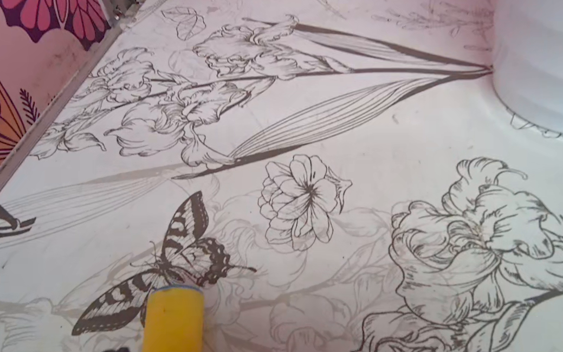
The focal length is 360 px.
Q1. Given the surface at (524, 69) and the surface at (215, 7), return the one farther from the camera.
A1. the surface at (215, 7)

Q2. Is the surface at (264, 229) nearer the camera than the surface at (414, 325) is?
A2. no

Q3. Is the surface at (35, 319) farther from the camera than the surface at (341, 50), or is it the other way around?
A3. the surface at (341, 50)

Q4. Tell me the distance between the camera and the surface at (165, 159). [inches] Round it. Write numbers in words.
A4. ten inches

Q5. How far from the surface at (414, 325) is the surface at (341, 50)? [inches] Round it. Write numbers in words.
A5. eight inches

